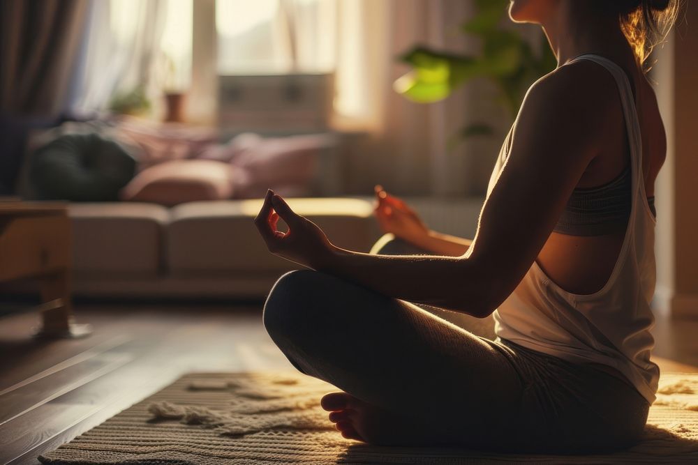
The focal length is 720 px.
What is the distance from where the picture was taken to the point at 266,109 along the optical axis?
400 centimetres

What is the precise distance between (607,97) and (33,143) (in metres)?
3.04

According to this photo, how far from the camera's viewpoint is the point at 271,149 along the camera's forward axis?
3.26 m

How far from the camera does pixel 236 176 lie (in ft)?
10.6

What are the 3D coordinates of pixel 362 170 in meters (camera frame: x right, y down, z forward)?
(0.08, -0.36, 4.20)

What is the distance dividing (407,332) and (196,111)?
3547 millimetres

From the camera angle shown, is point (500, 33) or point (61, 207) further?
point (500, 33)

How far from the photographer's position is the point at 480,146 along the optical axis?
409cm

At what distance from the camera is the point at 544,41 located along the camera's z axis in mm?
3164

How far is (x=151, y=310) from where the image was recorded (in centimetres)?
271

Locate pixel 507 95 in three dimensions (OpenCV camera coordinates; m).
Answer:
(0.73, -0.63, 3.31)

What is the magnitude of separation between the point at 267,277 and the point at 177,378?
3.66 ft

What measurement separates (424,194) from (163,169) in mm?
1590

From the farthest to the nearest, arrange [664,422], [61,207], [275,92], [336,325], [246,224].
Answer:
[275,92]
[246,224]
[61,207]
[664,422]
[336,325]

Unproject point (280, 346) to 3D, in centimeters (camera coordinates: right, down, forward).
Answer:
(-9, 15, 94)

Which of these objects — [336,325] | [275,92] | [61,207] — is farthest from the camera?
[275,92]

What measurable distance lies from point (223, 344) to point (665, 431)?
1.28m

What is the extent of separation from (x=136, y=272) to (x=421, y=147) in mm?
1940

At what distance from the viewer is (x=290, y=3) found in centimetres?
409

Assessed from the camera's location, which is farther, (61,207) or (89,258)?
(89,258)

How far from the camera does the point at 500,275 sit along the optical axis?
82cm

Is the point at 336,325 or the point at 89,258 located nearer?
the point at 336,325

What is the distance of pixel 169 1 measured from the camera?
4.21m
